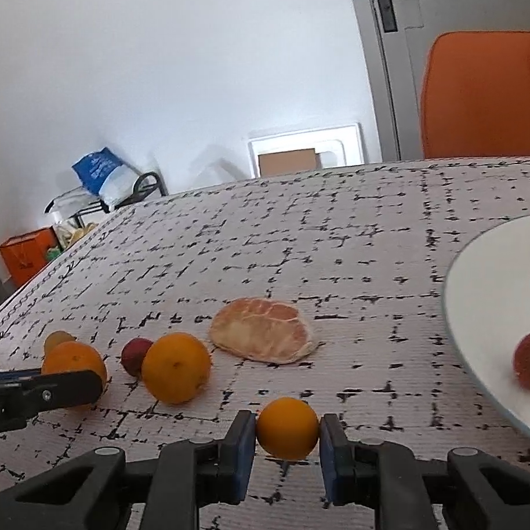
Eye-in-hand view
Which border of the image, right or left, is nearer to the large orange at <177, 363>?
left
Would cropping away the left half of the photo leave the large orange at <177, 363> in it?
no
